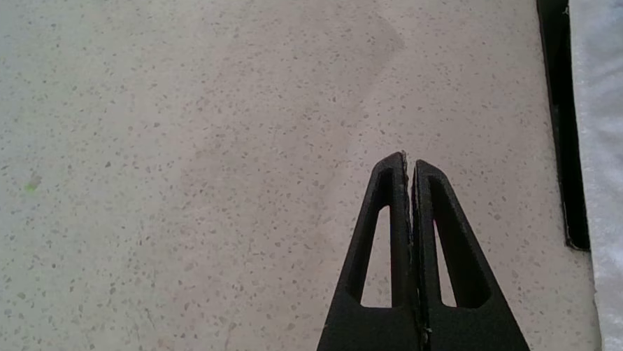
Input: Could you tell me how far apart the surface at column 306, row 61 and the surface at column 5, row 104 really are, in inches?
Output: 9.7 inches
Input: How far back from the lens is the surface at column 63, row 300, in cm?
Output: 30.8 centimeters
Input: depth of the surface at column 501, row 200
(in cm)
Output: 32.1 centimeters
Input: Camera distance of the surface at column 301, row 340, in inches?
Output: 11.2 inches
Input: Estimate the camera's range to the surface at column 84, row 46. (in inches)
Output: 16.7 inches
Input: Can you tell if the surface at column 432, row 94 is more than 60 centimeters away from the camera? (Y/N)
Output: N
